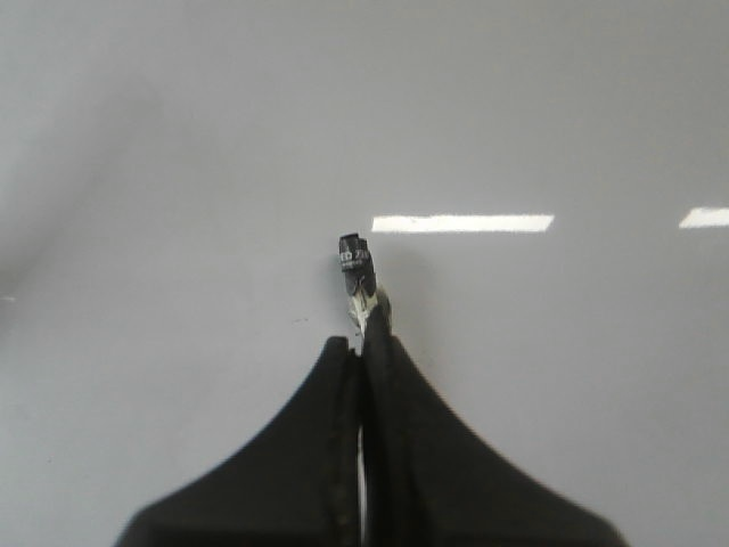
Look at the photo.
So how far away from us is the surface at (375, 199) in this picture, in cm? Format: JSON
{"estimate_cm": 39.6}

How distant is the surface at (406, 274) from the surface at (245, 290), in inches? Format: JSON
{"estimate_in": 4.5}

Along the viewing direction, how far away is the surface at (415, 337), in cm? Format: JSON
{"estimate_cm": 39.5}

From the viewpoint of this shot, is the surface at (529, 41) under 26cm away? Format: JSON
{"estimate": false}

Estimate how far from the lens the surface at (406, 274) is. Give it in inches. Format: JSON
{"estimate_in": 15.6}

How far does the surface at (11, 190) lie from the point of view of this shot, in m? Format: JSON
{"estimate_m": 0.384}

